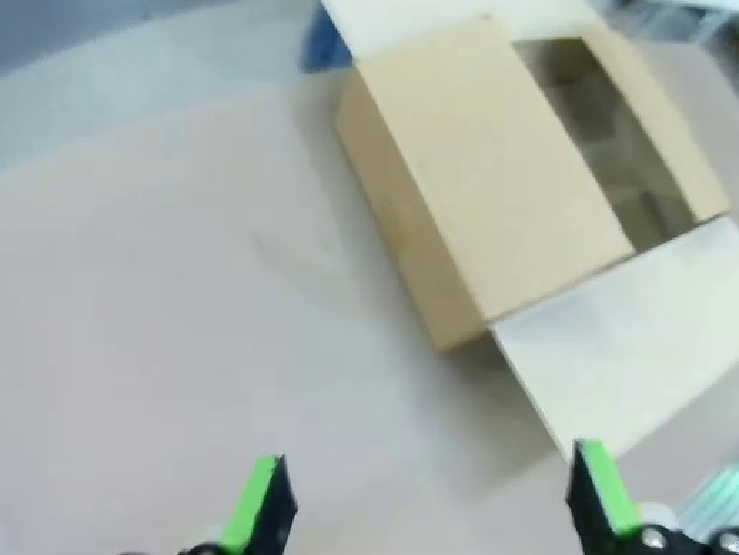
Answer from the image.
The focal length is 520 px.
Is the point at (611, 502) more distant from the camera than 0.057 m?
Yes
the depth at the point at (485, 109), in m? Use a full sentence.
From the viewpoint of this photo, the point at (485, 109) is 0.387 m away.
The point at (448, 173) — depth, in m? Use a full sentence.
The point at (448, 173) lies at roughly 0.381 m from the camera.
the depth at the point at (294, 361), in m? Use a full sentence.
The distance from the camera to the point at (294, 361) is 0.421 m.
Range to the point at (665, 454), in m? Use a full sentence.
Seen from the camera, the point at (665, 454) lies at a depth of 0.475 m.
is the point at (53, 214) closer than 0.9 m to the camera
Yes
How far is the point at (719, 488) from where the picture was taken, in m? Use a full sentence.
The point at (719, 488) is at a depth of 0.640 m.
